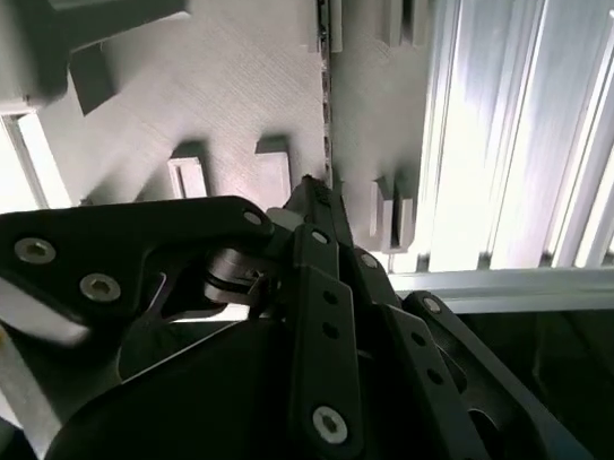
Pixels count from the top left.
Between the spot at 7,110 and the ram strip near 325,84, the lens is nearest to the spot at 7,110.
The straight-line distance between the ram strip near 325,84 and the spot at 347,305 is 0.15 metres.
The camera's distance to the spot at 559,239 is greater than its distance to the spot at 160,16 by 0.11 metres.
Between the spot at 443,448 and the spot at 312,246, the one lying at greater depth is the spot at 312,246.
The spot at 347,305 sits 0.10 metres from the camera.
The spot at 59,359 lies at roughly 0.07 metres from the camera.
Going straight from the spot at 7,110 to the spot at 312,246 covers 0.08 metres.
